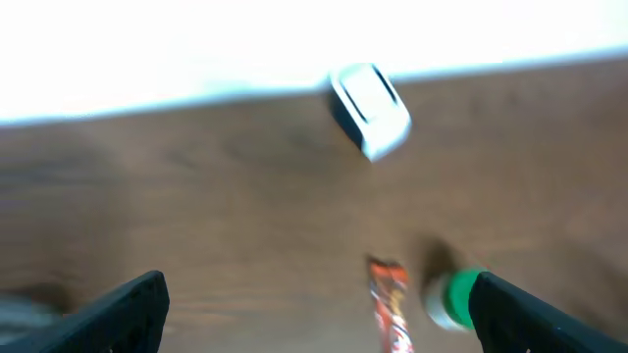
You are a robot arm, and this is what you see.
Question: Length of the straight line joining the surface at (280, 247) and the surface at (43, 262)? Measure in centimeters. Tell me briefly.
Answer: Somewhere around 31.5cm.

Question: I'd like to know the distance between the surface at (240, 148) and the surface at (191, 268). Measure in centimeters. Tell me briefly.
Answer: roughly 19.7cm

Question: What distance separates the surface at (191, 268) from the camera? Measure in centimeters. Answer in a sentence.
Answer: The surface at (191, 268) sits about 43.4cm away.

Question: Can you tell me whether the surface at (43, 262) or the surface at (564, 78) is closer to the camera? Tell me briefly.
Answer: the surface at (43, 262)

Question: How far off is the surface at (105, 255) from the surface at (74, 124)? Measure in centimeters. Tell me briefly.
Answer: About 23.5cm.

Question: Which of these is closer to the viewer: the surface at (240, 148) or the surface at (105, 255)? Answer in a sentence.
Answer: Pretty sure it's the surface at (105, 255).

